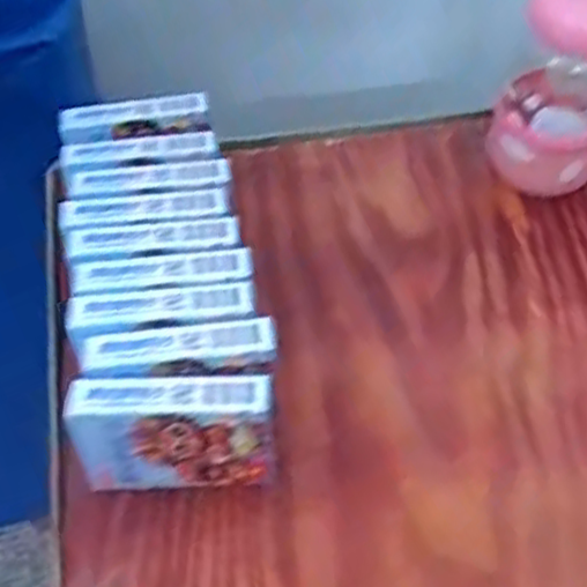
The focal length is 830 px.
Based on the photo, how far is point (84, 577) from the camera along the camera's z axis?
390mm

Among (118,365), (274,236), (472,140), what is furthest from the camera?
(472,140)

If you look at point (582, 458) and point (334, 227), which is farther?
point (334, 227)

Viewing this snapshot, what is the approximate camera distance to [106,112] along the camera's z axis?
20.21 inches

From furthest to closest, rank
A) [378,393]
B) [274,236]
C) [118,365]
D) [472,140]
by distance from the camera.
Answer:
[472,140], [274,236], [378,393], [118,365]

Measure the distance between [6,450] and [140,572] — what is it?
799mm

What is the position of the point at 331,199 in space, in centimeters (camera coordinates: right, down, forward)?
(2.5, -6.3, 55.3)

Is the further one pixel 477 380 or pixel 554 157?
pixel 554 157

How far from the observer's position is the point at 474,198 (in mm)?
552

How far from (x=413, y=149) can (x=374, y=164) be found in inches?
1.24

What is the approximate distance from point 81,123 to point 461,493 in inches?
12.24

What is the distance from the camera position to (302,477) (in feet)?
1.387

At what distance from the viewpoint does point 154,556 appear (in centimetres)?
39.8

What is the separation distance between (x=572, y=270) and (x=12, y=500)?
3.130 ft

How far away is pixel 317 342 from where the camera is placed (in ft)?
1.551

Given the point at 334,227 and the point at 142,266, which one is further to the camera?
the point at 334,227

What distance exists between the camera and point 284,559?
0.396m

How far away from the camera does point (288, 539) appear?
402 mm

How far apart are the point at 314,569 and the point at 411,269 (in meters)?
0.202

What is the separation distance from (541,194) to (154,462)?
0.313m

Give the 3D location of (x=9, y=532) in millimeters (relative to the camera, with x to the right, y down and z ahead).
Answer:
(-377, 317, 1087)

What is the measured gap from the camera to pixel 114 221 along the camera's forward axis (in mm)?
452

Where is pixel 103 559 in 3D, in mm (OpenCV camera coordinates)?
(-92, 129, 396)
